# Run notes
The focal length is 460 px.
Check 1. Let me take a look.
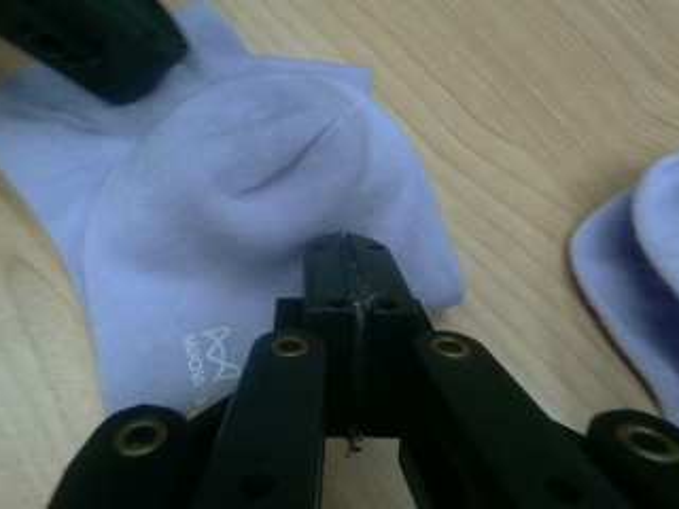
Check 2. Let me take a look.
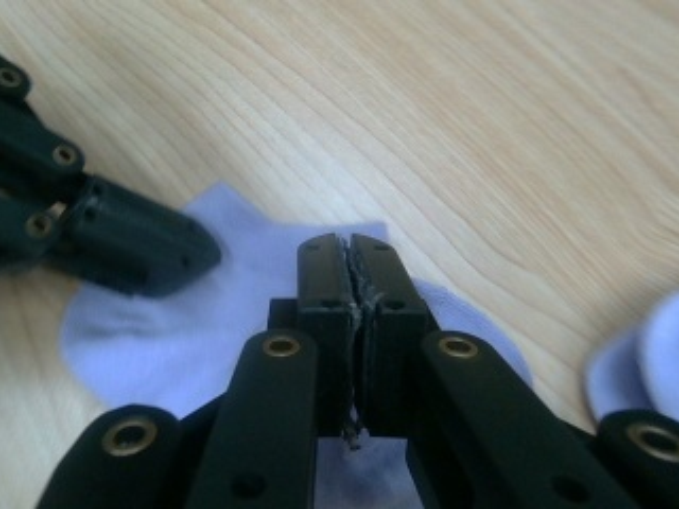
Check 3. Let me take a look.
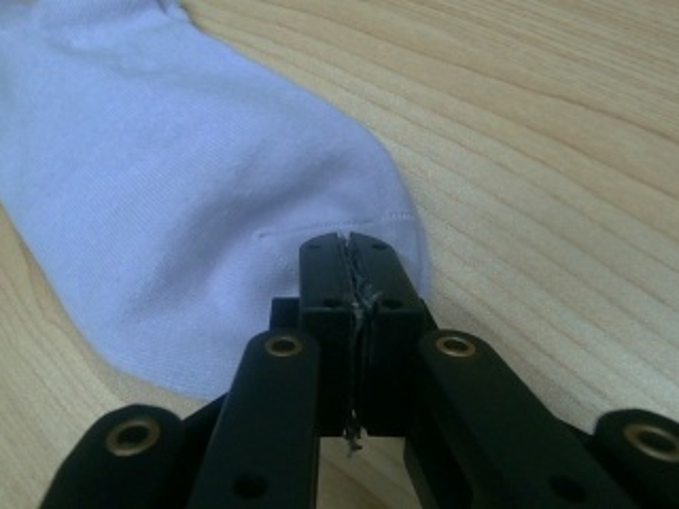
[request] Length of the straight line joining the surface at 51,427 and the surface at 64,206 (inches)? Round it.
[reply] About 2 inches.
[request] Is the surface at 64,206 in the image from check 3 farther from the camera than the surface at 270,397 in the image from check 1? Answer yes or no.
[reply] Yes.
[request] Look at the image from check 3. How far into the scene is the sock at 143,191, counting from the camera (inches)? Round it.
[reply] About 4 inches.
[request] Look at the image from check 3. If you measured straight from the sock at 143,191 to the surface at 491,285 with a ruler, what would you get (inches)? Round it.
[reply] About 3 inches.
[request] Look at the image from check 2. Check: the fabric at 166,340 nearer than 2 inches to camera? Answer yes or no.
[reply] No.
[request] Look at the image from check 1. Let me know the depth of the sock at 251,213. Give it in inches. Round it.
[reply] About 3 inches.
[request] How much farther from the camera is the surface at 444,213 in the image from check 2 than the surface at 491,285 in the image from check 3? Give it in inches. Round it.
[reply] 2 inches.
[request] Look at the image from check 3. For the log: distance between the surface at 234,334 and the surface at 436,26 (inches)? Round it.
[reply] About 5 inches.
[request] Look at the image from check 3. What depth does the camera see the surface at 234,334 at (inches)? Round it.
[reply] About 4 inches.
